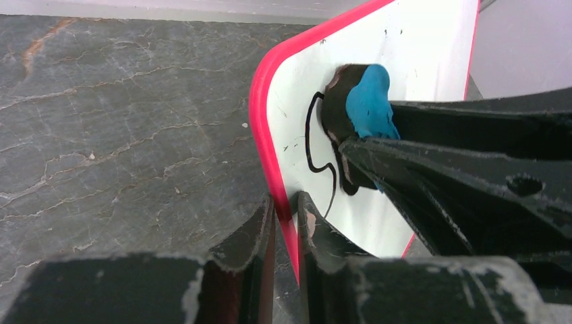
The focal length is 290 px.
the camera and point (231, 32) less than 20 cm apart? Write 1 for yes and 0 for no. 0
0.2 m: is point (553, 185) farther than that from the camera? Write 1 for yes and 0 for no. 0
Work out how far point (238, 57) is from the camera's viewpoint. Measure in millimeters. The depth is 379 mm.
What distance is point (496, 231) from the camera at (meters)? 0.120 m from the camera.
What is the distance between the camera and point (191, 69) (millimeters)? Maybe 340 mm.
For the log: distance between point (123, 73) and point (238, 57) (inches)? I get 5.5 in.
